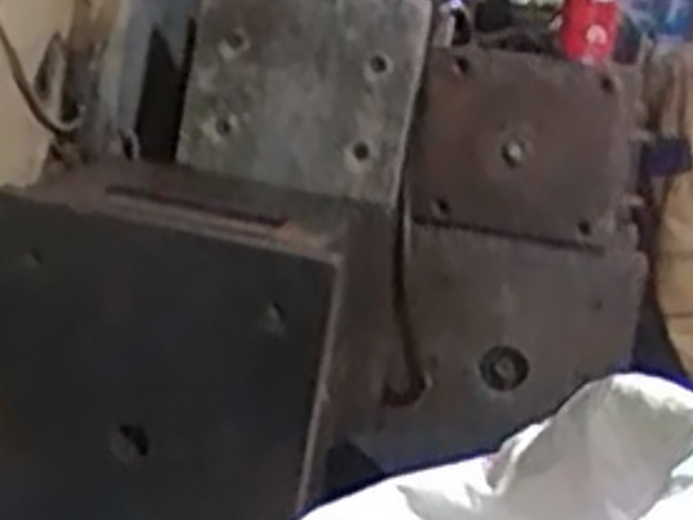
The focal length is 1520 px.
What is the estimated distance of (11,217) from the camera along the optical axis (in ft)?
4.857

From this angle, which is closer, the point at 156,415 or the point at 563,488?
the point at 563,488

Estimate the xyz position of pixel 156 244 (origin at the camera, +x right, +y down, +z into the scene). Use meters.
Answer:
(-0.185, -0.015, 1.471)

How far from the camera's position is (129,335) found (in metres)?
1.484

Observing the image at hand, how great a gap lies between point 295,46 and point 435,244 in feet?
0.980

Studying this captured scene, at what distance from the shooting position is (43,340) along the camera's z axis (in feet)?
4.920

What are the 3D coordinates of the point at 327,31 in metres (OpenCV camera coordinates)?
(-0.021, -0.255, 1.692)

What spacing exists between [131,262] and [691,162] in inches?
35.32

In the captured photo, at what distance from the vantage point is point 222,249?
1453mm

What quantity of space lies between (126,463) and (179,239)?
0.745 feet

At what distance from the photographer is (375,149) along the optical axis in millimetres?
1651

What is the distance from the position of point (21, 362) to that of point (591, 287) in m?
0.659

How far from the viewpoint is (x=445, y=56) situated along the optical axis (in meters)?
1.832

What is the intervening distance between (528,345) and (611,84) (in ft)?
1.030

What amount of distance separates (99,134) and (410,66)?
1.171ft

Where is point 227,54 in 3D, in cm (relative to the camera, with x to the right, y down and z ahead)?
(-13.5, -23.3, 171.1)

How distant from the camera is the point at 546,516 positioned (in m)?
0.862

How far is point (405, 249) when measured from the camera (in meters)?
1.749

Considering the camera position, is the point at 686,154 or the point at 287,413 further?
the point at 686,154

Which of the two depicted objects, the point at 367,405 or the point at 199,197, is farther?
the point at 367,405

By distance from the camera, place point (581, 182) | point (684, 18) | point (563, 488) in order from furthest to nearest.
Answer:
point (684, 18) > point (581, 182) > point (563, 488)

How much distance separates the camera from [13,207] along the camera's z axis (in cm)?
147.6

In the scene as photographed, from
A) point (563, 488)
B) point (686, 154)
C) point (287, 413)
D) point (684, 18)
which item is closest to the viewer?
point (563, 488)
